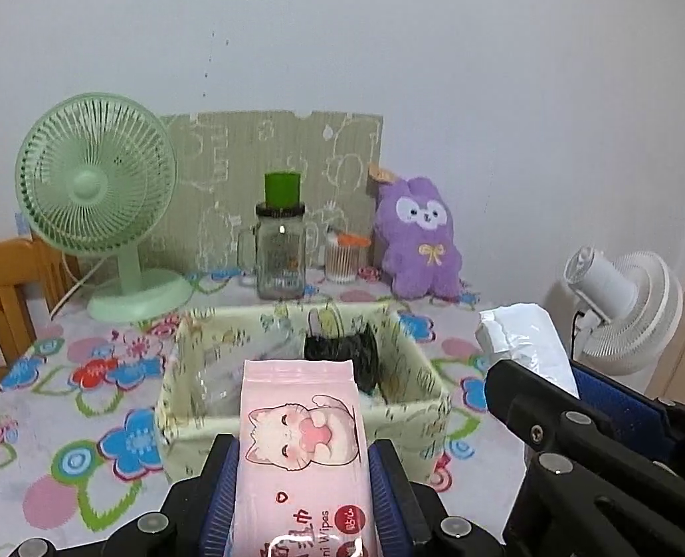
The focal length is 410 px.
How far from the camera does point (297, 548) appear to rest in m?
0.089

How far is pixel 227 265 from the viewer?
720 mm

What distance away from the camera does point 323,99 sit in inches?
25.62

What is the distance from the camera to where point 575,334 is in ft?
2.494

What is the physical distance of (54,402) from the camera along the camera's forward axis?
0.347 m

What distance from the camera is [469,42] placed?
651mm

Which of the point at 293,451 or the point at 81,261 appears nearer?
the point at 293,451

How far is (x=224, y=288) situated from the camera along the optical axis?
642mm

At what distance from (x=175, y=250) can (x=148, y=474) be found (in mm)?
477

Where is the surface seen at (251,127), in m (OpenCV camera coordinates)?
(-0.145, -0.258, 0.643)

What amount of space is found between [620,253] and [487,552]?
43.94 inches

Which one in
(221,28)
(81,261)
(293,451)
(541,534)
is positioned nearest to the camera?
(541,534)

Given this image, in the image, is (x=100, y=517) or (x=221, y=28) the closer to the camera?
(x=100, y=517)

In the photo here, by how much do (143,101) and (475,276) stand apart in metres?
0.716

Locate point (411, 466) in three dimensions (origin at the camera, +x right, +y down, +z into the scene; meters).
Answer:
(0.053, 0.133, 0.271)

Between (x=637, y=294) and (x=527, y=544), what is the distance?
86.1 centimetres

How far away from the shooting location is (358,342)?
32.5 centimetres

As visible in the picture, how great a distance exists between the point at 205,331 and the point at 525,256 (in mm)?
730

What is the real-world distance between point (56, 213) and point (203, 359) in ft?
0.911

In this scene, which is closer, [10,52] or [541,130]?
[10,52]

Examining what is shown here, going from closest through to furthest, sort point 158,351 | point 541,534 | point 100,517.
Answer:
point 541,534 < point 100,517 < point 158,351

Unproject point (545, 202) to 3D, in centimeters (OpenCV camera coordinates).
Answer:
(44.3, -17.8, 80.7)

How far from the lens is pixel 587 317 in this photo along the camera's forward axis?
0.744m
